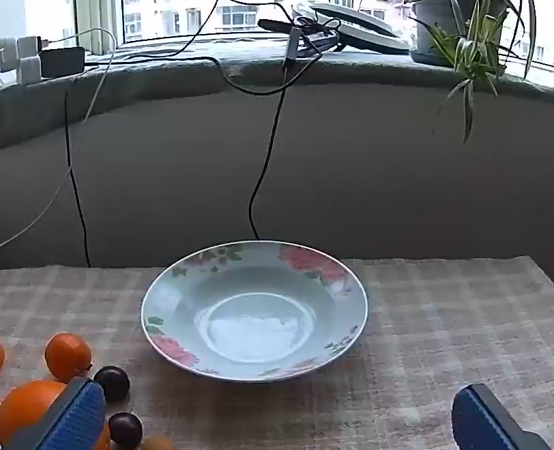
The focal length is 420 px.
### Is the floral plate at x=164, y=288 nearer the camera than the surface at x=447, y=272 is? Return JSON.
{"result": true}

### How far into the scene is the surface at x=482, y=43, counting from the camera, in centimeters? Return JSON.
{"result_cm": 36.2}

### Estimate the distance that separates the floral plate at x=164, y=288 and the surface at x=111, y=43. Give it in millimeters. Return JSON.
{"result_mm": 1072}

